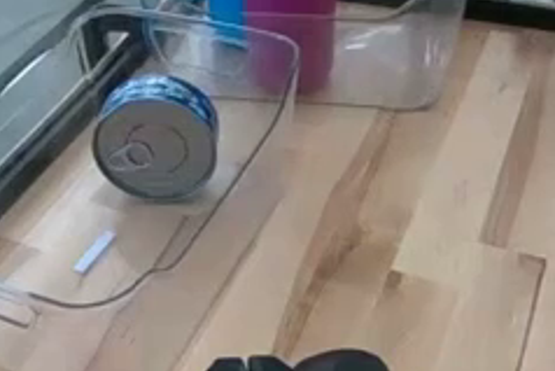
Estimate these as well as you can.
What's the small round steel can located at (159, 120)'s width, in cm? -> 8.2
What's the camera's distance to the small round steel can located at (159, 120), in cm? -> 49.8
